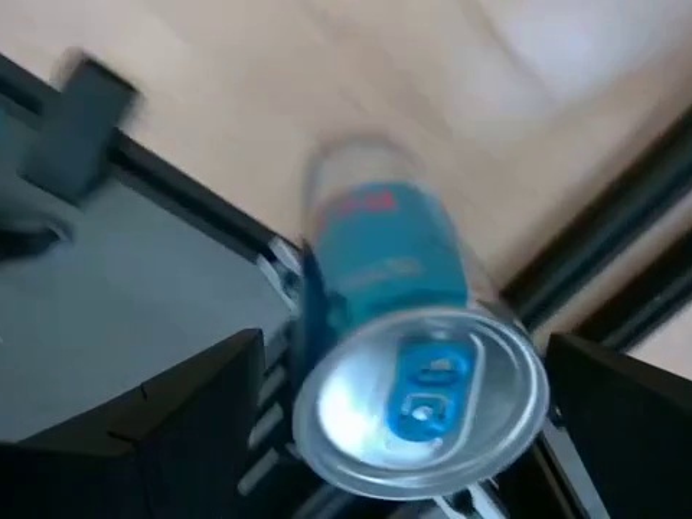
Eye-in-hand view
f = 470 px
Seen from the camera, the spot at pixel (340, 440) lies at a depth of 10 centimeters.
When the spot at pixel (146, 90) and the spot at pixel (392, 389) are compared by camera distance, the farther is the spot at pixel (146, 90).
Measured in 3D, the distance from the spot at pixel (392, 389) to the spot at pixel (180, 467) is 4 centimeters.
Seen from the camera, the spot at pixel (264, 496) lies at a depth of 32 centimeters.
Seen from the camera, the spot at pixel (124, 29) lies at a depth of 18 centimeters.
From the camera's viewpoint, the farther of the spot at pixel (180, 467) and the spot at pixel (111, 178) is the spot at pixel (111, 178).
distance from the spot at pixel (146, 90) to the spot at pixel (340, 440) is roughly 16 centimeters
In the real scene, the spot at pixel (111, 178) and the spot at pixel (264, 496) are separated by 24 centimeters, point to point.
